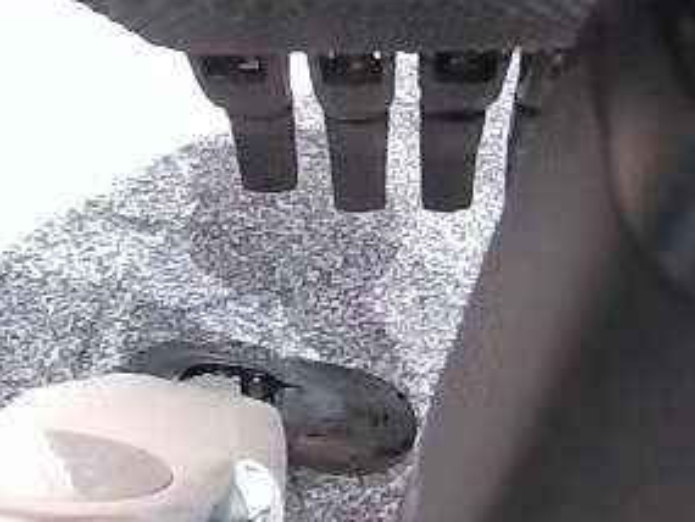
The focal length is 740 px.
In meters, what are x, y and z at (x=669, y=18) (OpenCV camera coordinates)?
(0.028, -0.021, 0.063)

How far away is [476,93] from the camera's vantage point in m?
0.152

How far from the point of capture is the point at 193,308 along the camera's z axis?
0.496 m

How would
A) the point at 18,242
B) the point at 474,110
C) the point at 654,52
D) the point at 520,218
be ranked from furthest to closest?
1. the point at 18,242
2. the point at 474,110
3. the point at 520,218
4. the point at 654,52

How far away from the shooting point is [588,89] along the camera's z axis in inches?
2.85

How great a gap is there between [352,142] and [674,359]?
0.129 meters

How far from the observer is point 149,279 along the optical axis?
0.495 m

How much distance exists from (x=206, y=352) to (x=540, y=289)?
0.422m

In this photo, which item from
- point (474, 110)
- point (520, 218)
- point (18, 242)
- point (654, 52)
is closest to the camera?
point (654, 52)

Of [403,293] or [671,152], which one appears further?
[403,293]

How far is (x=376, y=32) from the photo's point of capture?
0.083 m

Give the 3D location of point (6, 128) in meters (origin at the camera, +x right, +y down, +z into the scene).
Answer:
(-0.221, -0.087, 0.494)

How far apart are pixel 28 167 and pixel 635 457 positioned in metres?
0.486

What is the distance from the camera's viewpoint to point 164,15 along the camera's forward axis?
3.29 inches

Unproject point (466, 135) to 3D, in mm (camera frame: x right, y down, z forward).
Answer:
(29, -30, 176)

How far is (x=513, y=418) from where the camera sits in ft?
0.270

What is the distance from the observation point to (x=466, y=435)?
92 millimetres

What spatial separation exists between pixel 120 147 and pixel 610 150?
0.469 meters

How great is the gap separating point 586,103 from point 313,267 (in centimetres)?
43.7

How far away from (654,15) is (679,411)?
0.126 feet

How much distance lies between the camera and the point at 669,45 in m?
0.064

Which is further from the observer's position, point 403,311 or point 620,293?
point 403,311
